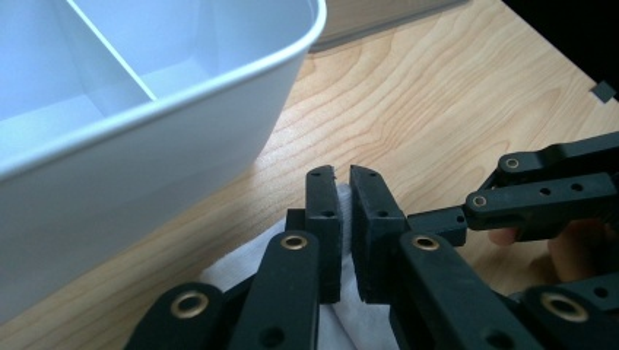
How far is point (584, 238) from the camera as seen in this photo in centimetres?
16.9

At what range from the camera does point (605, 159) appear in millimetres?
160

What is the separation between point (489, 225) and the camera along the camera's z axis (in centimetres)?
15.9

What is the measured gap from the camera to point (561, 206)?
0.150 m

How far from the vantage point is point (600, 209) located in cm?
14.9

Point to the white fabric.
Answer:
[241,266]
